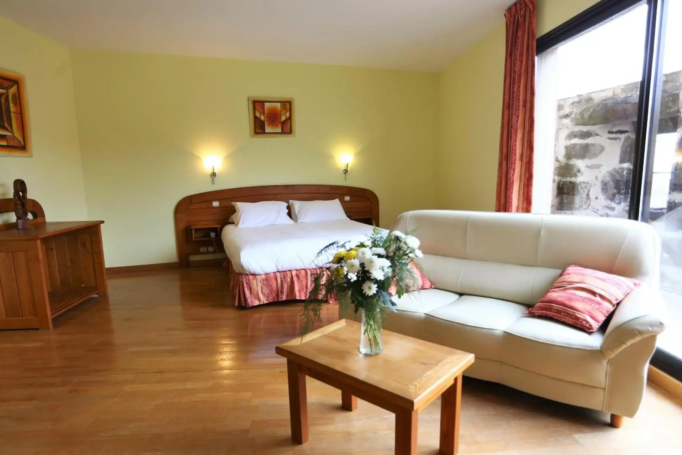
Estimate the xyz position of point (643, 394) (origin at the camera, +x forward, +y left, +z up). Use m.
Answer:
(1.76, -1.49, -0.82)

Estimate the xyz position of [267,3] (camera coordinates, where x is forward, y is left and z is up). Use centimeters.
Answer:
(330, 62, 192)

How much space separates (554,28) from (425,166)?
8.80 feet

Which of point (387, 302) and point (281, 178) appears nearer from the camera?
point (387, 302)

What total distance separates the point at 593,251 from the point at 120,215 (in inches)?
197

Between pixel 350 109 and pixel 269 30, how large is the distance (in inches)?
63.7

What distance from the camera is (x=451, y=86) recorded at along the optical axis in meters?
4.90

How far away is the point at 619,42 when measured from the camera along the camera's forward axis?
250cm

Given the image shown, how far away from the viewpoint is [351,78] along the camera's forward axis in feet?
17.0

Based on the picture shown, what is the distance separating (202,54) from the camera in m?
4.71

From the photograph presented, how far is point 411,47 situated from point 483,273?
3.09 meters

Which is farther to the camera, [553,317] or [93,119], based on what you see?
[93,119]

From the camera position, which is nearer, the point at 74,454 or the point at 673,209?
the point at 74,454

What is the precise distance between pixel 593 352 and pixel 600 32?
2.37m

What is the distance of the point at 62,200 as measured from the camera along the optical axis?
14.3 ft

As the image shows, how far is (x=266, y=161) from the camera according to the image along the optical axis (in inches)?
201

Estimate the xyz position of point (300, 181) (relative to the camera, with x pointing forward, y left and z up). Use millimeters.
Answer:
(5227, 550, 631)

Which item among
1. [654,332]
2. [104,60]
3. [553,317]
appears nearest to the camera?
[654,332]

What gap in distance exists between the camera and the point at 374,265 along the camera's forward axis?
56.9 inches

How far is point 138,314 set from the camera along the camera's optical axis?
338 centimetres

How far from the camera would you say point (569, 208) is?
3018 millimetres

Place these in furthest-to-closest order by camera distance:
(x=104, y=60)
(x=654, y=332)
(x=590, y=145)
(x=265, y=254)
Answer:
(x=104, y=60)
(x=265, y=254)
(x=590, y=145)
(x=654, y=332)

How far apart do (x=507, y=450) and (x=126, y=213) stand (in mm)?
4819
